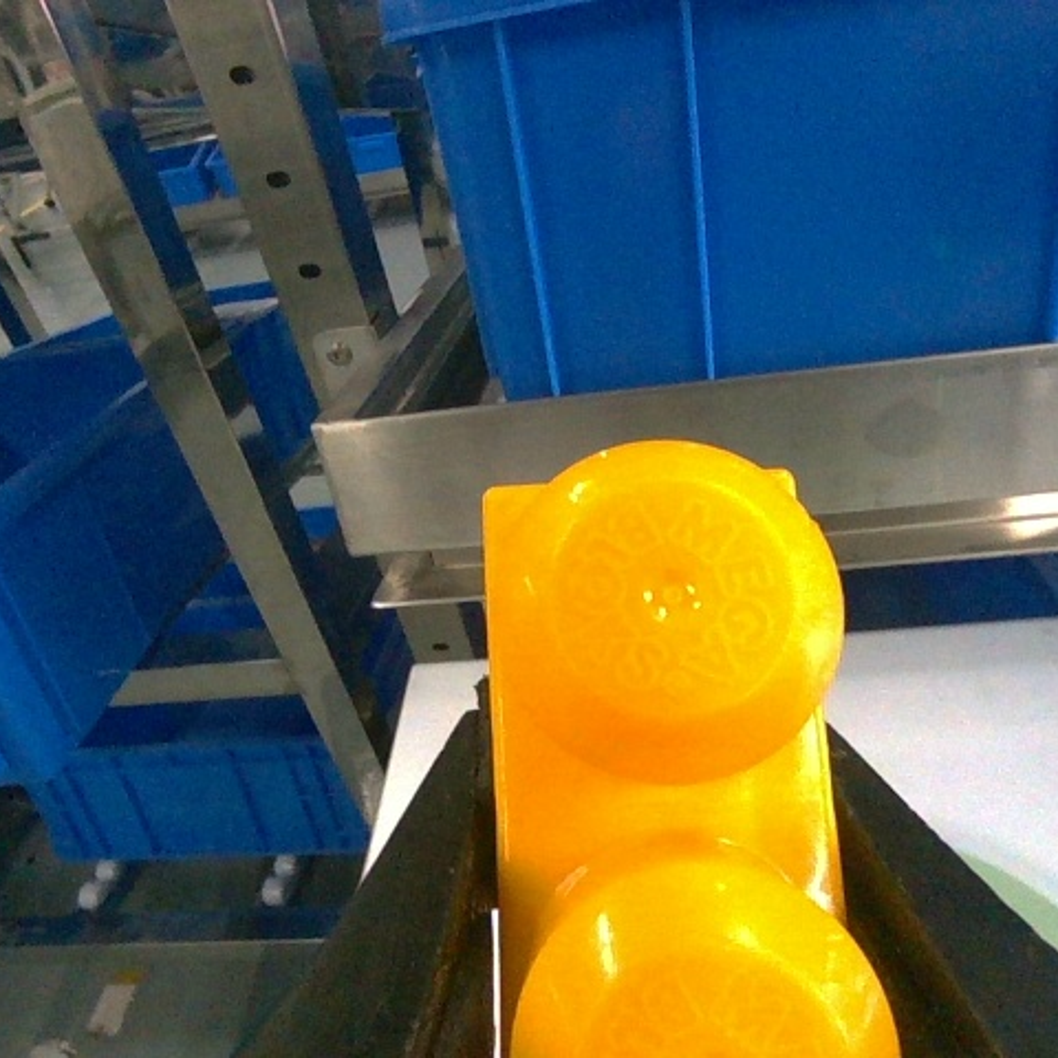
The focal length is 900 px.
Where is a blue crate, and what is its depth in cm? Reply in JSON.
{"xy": [25, 530], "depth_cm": 54.1}
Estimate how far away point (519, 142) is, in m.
0.331
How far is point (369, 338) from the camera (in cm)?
51.0
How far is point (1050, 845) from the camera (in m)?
0.376
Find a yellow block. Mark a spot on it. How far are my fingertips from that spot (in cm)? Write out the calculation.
Where the fingertips would meet: at (630, 750), depth ~ 10.0 cm
Yellow block: at (666, 589), depth ~ 6.9 cm
Forward = object depth - fingertip depth = 6.9 - 10.0 = -3.1 cm
Right of the fingertips ~ 0.0 cm
Down from the fingertips ~ -1.9 cm
Distance = sqrt(forward**2 + right**2 + down**2) = sqrt((-3.1)**2 + 0.0**2 + (-1.9)**2) = 3.6 cm
